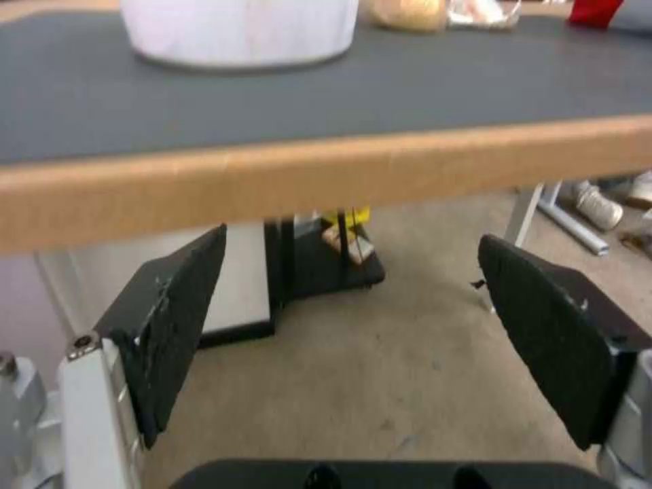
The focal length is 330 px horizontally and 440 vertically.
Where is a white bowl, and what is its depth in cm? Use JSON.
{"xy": [195, 32], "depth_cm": 20.7}
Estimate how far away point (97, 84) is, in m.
0.20
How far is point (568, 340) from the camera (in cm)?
8.4
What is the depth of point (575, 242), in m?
1.54
